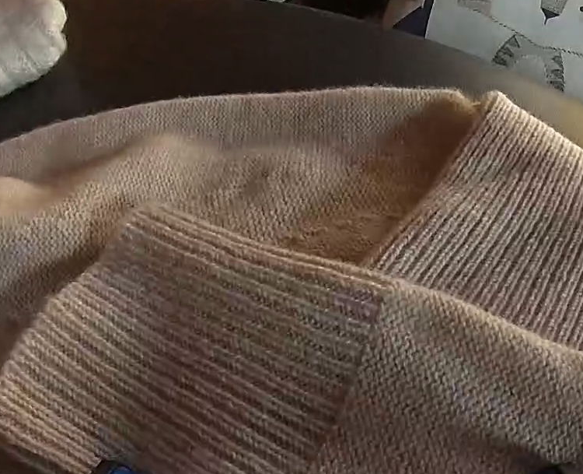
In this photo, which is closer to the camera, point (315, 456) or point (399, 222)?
point (315, 456)

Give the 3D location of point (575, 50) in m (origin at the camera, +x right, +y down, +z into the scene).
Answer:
(0.365, -0.272, 0.531)

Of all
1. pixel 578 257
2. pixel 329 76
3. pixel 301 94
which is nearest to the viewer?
pixel 578 257

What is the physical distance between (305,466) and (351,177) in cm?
10.6

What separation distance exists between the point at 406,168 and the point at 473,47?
541mm

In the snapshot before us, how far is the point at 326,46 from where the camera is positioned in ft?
0.96

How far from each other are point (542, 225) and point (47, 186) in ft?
0.57

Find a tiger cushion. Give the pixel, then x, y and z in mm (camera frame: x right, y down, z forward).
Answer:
[561, 6], at (347, -334, 525)

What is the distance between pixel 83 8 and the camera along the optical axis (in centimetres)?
38.4

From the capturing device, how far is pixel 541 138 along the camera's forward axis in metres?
0.16

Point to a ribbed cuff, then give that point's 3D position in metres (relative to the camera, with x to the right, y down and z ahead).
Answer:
(204, 349), at (-0.022, 0.027, 0.116)

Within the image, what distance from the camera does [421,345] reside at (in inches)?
4.21

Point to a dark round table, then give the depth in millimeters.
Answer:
(227, 37), 305 millimeters

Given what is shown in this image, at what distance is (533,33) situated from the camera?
55.3cm

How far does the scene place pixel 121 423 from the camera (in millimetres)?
106

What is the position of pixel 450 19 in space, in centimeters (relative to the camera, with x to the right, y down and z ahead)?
(21.2, -31.9, 60.7)

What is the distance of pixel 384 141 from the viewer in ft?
0.59

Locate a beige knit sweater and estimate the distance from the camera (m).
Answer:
(421, 356), 0.106 m

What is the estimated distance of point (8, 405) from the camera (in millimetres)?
102

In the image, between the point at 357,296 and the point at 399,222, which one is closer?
the point at 357,296

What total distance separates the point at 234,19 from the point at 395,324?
29.3 centimetres
